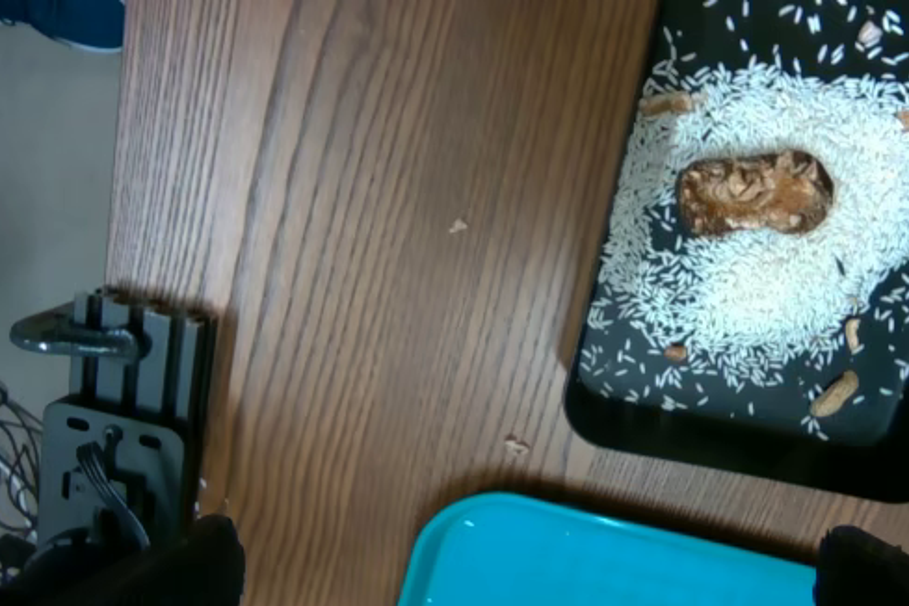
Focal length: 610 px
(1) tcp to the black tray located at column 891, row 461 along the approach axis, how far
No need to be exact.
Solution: About 18 cm.
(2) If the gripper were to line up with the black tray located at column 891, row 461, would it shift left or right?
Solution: Right.
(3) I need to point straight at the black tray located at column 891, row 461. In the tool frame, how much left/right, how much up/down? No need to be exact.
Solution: Right by 18 cm, down by 12 cm.
